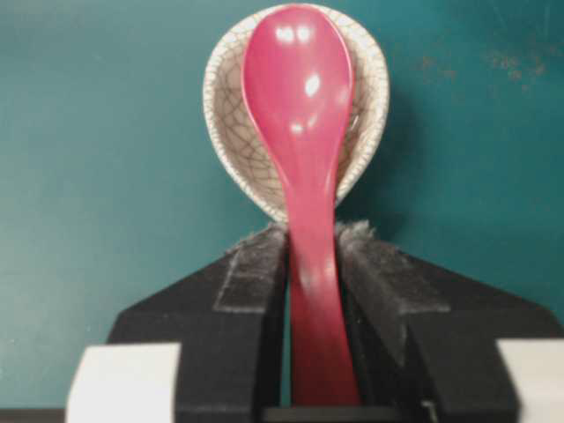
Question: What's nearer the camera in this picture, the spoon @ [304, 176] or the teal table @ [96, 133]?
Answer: the spoon

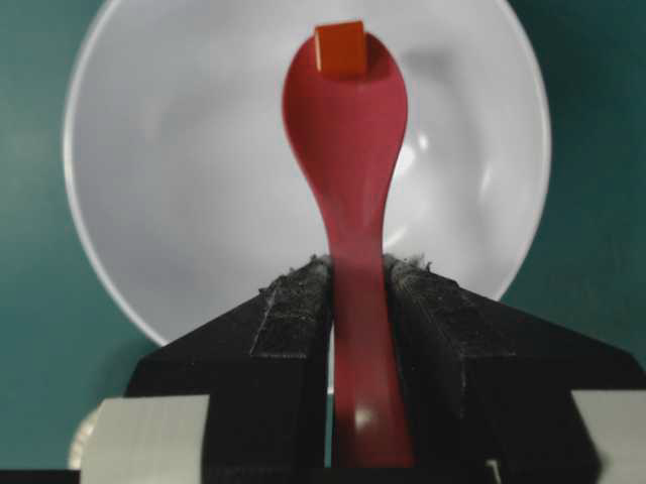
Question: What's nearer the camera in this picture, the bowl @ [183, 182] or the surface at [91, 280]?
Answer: the bowl @ [183, 182]

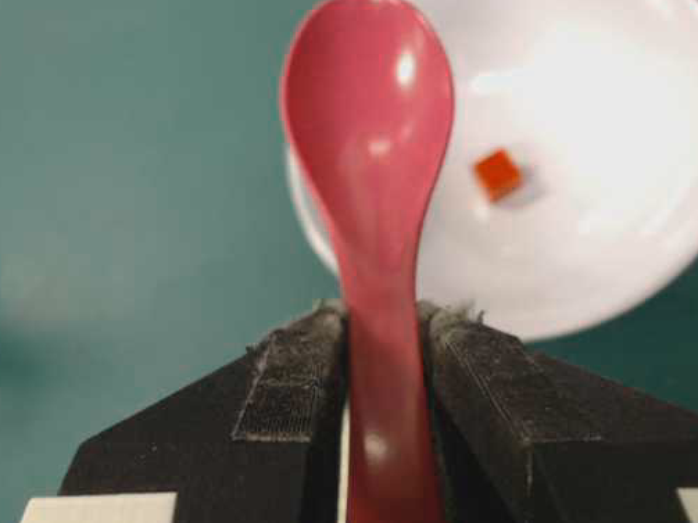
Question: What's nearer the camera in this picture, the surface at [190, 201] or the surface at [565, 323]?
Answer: the surface at [565, 323]

